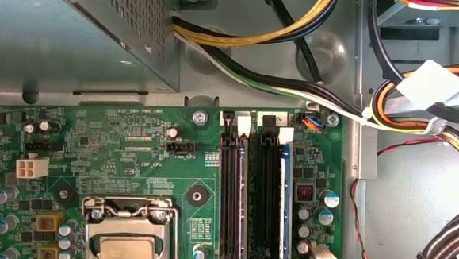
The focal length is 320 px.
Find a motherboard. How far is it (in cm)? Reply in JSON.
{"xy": [106, 206], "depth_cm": 17.4}
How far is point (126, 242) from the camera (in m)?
0.172
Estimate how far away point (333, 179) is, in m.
0.176
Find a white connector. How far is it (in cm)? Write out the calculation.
Location: (33, 168)
Endpoints: (32, 158), (32, 178)
Span in pixels = 178 - 158 = 20 px
True span: about 1.1 cm
Distance from the camera = focal length * true span / span in pixels = 320 * 1.1 / 20 = 17.6 cm
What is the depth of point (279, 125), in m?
0.164
